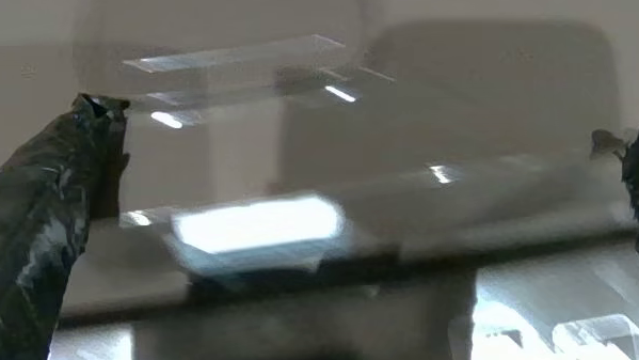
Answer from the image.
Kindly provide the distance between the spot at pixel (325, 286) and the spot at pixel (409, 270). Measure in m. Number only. 0.016
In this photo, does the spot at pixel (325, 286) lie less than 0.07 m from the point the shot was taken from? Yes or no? no
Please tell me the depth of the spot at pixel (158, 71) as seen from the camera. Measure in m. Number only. 0.121
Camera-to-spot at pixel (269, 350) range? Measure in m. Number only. 0.129
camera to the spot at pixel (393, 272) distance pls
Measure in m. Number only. 0.133
